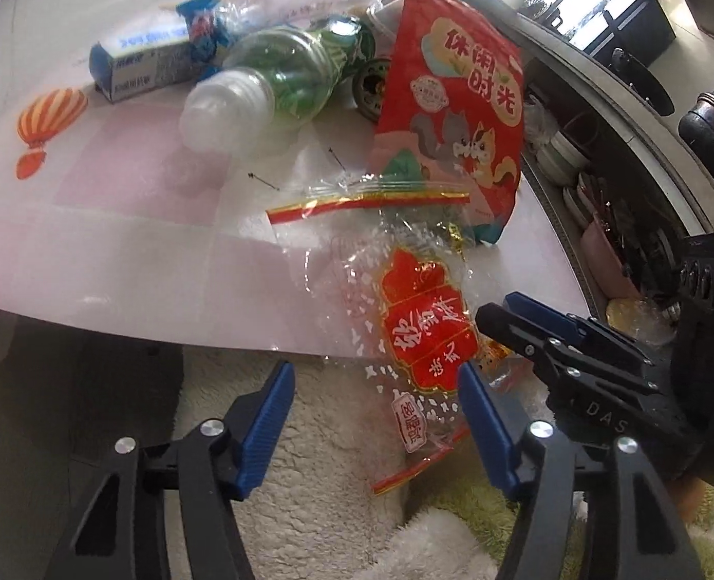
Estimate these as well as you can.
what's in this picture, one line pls A clear plastic package with a red label hangs over the edge of a pale pink and white table, near a green bottle and a red bag, with dark gripper jaws in the foreground.
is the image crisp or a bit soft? A bit soft and hazy
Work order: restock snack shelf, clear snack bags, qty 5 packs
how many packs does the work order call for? 5 packs
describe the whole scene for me A pink and white tabletop holds a green bottle with a white cap, a small blue and white box and a red bag with cartoon animals on it, while a clear package with a red label hangs over the edge. Black gripper parts with blue pads reach in from the bottom and right. Fluffy pale fabric lies below the table, and dishes and other kitchen items are off to the right.
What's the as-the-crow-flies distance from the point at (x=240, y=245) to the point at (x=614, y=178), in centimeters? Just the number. 137.3
